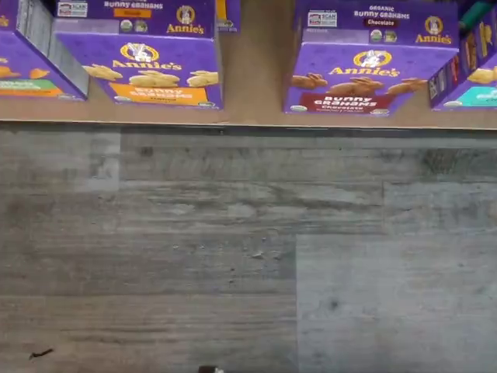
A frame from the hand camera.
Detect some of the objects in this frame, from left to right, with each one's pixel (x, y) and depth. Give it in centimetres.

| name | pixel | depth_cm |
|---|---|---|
| purple cracker box | [33, 63] | 47.3 |
| purple cracker box | [167, 52] | 43.2 |
| purple cracker box | [360, 57] | 43.2 |
| purple cracker box | [468, 81] | 51.7 |

